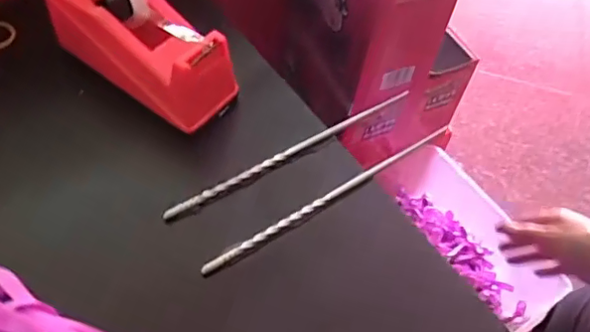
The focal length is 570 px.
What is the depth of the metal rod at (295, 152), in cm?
43.1
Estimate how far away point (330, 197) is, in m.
0.406
